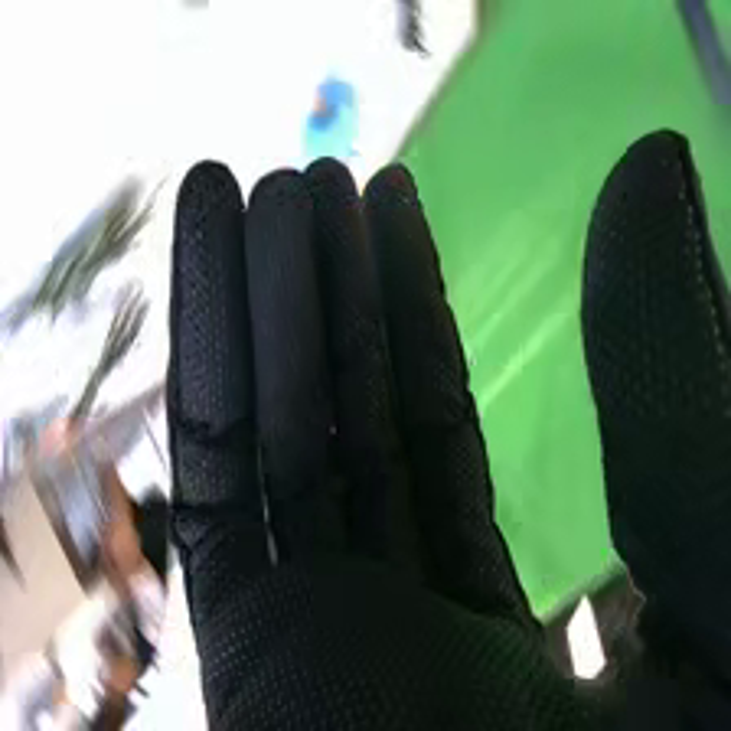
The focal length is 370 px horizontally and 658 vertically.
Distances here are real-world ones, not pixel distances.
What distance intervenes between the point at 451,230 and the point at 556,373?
468 mm

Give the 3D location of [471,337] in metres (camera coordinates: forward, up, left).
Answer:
(1.376, 0.053, -0.382)

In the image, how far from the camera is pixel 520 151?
120.3cm

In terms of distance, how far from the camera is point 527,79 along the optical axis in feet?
3.77

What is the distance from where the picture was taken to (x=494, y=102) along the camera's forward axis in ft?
3.93

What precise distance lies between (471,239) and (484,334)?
20.3cm

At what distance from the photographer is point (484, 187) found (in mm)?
1265

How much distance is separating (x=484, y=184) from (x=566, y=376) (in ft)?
1.57

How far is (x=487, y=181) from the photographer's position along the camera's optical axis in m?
1.26

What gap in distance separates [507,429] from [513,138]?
58.7cm

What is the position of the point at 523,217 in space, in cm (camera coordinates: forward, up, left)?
(124.2, 27.8, -52.3)

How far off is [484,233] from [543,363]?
337 millimetres

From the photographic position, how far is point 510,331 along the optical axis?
4.361 feet

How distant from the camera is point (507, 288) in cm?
130.7

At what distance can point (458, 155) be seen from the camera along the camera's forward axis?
4.169ft

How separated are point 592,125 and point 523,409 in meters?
0.57

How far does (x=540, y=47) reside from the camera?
1117mm

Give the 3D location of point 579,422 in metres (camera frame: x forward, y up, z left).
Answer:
(1.306, -0.119, -0.748)
